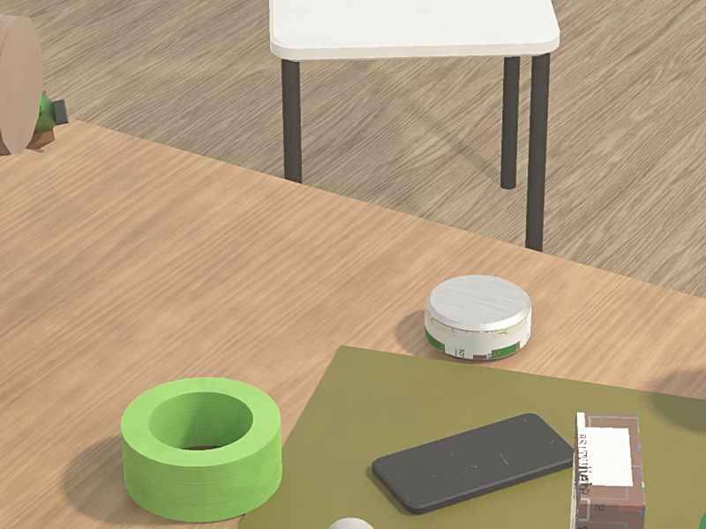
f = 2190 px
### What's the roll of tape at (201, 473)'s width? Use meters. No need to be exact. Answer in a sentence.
I'd estimate 0.1 m.

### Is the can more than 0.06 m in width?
Yep

